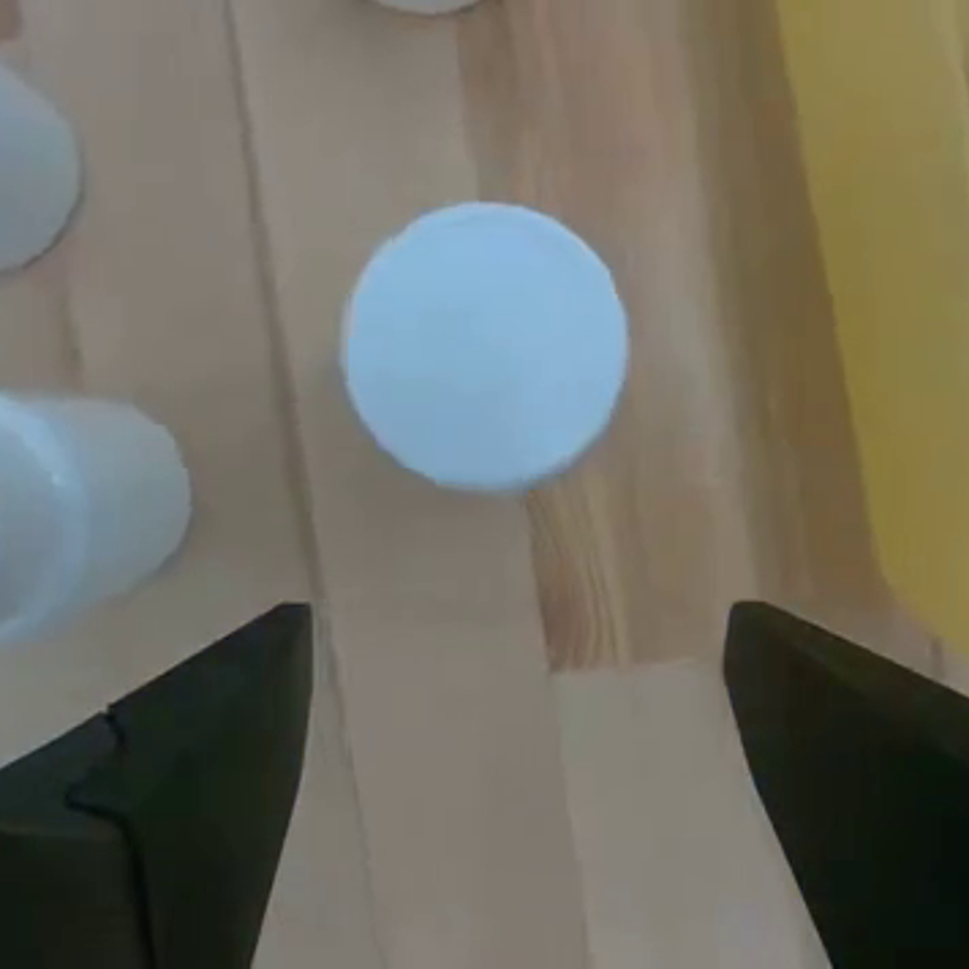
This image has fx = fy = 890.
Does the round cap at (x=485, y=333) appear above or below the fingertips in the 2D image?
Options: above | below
above
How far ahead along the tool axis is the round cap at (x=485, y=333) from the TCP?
0.012 meters
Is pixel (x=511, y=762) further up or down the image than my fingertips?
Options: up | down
down
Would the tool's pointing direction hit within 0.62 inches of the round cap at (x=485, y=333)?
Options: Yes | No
No
